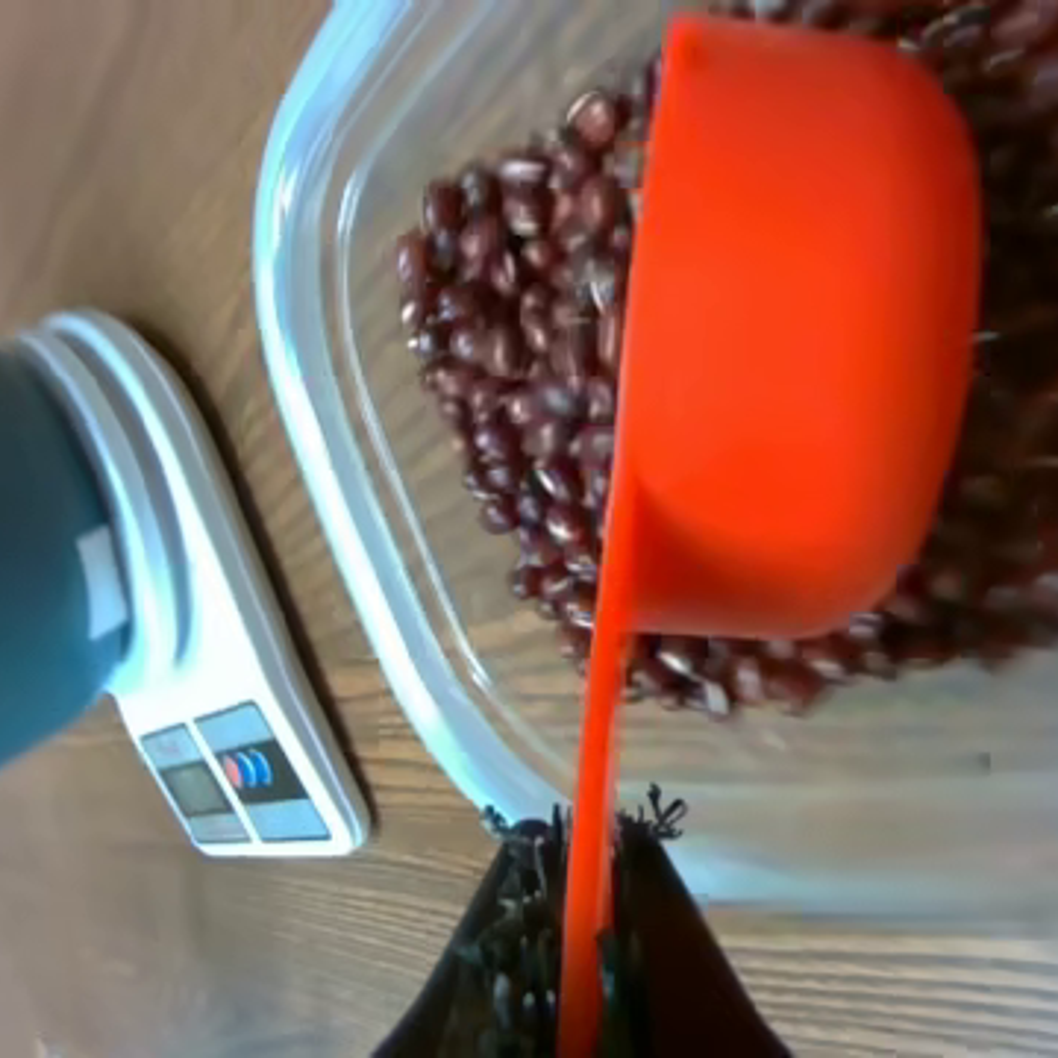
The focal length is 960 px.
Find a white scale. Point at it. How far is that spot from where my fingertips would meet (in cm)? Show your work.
Where the fingertips would meet: at (604, 874), depth ≈ 9.5 cm
White scale: at (218, 706), depth ≈ 34.0 cm
Forward = object depth - fingertip depth = 34.0 - 9.5 = 24.5 cm
Right of the fingertips ≈ -13.9 cm
Down from the fingertips ≈ 3.0 cm
Straight-line distance = sqrt(forward^2 + right^2 + down^2) = sqrt(24.5^2 + (-13.9)^2 + 3.0^2) = 28.3 cm
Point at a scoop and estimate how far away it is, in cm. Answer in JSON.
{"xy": [806, 233], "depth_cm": 8.8}
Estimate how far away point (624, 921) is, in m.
0.072
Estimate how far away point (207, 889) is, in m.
0.477
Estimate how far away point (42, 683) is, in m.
0.299
